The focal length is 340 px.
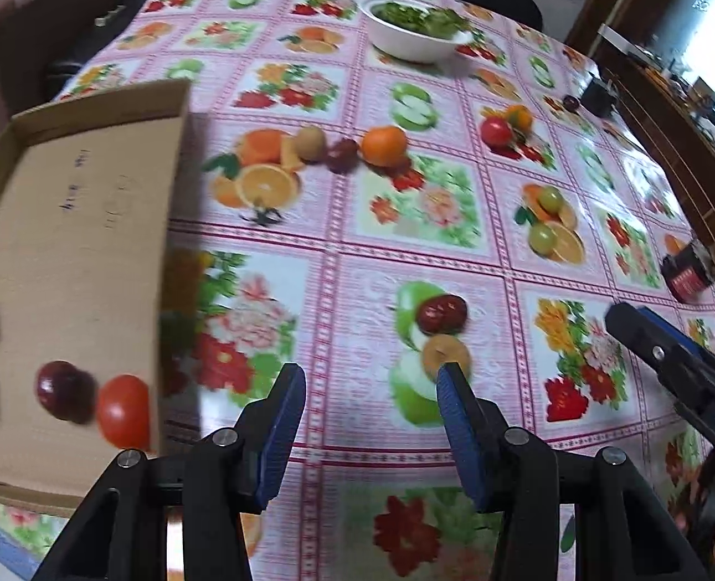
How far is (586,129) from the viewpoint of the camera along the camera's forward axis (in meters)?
0.371

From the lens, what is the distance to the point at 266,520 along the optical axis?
0.424 ft

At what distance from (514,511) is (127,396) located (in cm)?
14.4

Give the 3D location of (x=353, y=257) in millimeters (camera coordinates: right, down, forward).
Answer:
(-2, -20, 208)

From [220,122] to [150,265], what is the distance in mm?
145

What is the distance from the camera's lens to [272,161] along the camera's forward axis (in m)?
0.234

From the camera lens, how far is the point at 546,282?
22.8cm

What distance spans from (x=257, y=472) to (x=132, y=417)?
8.4cm

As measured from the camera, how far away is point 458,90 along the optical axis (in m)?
0.335

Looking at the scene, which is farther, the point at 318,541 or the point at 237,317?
the point at 237,317

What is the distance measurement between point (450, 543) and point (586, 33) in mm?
1884

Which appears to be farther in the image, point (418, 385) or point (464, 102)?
point (464, 102)

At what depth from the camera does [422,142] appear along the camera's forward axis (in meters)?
0.276

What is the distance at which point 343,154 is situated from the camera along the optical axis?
232mm

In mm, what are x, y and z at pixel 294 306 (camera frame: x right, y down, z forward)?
(-34, 9, 186)

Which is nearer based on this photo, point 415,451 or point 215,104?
point 415,451

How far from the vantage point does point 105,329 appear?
15.0 centimetres
